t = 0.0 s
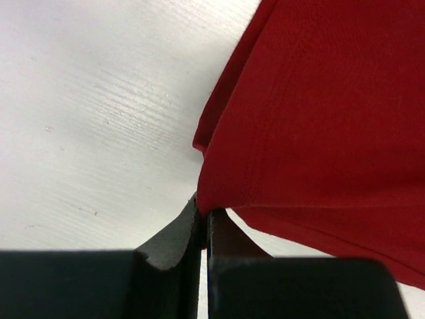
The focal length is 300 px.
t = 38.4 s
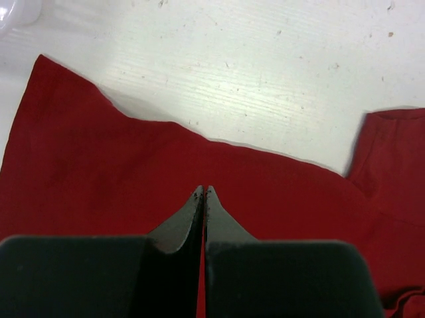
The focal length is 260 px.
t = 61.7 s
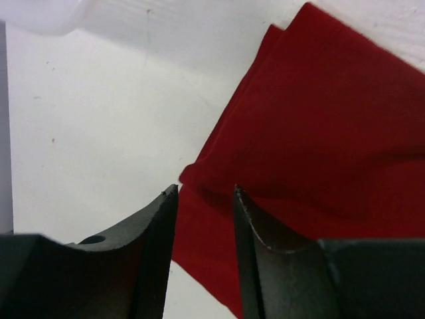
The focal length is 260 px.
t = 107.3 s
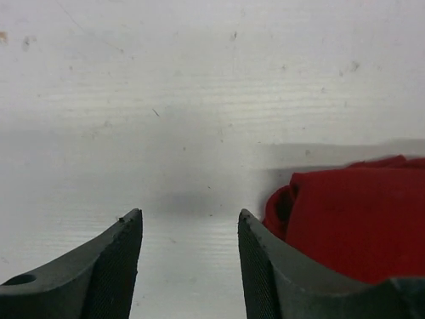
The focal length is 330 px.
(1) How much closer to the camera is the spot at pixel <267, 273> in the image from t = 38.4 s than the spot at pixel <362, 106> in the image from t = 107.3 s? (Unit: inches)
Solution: 6.8
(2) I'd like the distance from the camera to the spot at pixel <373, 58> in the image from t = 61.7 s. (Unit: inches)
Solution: 5.2
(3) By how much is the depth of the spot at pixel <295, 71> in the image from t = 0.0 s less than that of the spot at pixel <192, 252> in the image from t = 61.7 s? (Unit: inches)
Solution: 2.3
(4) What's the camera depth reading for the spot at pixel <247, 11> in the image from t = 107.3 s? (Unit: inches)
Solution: 7.7
